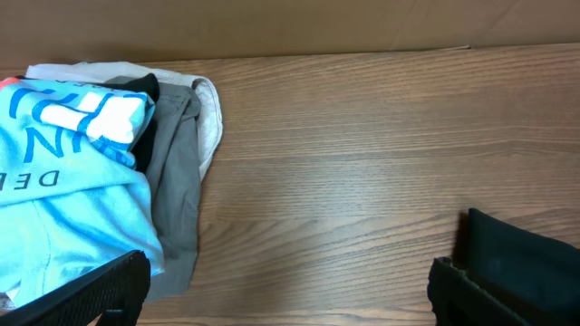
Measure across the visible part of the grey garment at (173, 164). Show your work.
Real size ≈ 25.7 cm
Edge pixels: (173, 85), (173, 294)
Size in the image = 294 - 85 = 209 px
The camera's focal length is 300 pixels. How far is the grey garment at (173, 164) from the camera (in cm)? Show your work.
Depth = focal length × real size / size in the image = 300 × 25.7 / 209 = 36.9 cm
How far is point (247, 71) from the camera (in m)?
0.461
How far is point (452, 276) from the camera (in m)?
0.082
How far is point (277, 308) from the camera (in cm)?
39.1
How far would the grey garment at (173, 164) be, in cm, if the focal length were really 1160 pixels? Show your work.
Depth = focal length × real size / size in the image = 1160 × 25.7 / 209 = 142.6 cm
